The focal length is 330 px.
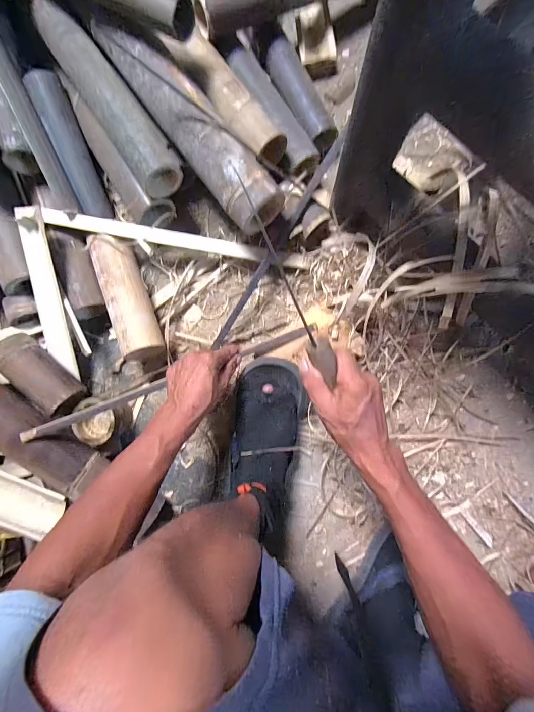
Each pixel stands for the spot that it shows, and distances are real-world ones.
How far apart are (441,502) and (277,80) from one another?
31.42 inches

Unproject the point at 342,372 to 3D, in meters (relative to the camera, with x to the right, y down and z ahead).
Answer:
(0.085, 0.018, 0.374)

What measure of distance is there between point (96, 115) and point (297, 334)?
19.12 inches

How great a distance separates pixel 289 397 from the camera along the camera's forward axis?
1.771 feet

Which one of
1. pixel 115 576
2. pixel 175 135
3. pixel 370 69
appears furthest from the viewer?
pixel 175 135

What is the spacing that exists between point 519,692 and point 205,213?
73.7 centimetres

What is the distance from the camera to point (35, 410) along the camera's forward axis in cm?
51.1

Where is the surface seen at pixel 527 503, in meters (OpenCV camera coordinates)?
(0.445, 0.252, 0.568)

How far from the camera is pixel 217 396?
480mm

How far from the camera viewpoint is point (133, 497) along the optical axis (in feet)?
1.21

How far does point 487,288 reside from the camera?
46.7 cm

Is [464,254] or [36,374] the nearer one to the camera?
[464,254]

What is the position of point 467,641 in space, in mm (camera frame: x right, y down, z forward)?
(178, 253, 295)

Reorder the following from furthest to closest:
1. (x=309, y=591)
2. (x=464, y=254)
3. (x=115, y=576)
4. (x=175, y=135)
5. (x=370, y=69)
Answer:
(x=309, y=591) > (x=175, y=135) > (x=464, y=254) > (x=370, y=69) > (x=115, y=576)

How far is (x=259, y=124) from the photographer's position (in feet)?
1.69

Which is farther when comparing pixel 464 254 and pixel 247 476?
pixel 247 476

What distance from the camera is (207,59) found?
52.0 cm

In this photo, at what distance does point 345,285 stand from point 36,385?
20.62 inches

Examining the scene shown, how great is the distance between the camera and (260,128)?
1.691 ft

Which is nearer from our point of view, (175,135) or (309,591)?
(175,135)

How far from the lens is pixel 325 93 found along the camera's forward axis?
0.63 meters

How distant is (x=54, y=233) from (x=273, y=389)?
0.46 metres

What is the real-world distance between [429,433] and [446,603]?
31.1 centimetres
